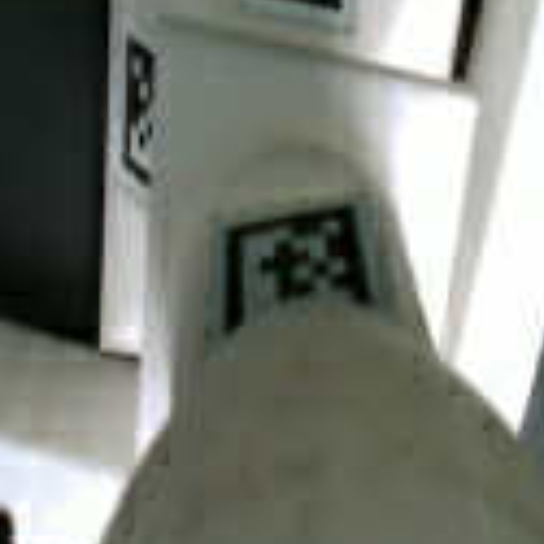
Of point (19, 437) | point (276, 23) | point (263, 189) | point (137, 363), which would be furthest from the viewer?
point (137, 363)

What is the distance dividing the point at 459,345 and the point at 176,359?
95 millimetres

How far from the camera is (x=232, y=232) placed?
0.109 meters

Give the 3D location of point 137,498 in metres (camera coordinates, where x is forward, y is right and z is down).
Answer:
(0.068, -0.013, 0.012)

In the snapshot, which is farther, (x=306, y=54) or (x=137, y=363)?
(x=137, y=363)

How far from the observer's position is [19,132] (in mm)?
184

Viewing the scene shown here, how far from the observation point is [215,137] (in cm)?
12.0

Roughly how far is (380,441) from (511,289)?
11.9 cm

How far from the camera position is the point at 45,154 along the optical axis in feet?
0.609

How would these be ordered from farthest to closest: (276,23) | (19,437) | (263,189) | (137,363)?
(137,363), (19,437), (276,23), (263,189)

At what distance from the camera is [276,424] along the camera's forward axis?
0.206 ft

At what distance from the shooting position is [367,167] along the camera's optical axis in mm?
122

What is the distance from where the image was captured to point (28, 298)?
0.196 meters

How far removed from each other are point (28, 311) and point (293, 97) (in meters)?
0.110

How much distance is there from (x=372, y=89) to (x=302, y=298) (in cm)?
3.3

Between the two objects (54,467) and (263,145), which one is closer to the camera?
(263,145)

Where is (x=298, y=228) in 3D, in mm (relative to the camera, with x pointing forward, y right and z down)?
(107, 4, -4)

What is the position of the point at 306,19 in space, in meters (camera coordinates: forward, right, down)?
(0.157, 0.008, -0.033)

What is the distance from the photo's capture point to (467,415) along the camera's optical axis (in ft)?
0.216

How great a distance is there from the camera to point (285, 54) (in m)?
0.119

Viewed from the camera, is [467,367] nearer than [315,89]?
No

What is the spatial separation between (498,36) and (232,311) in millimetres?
97
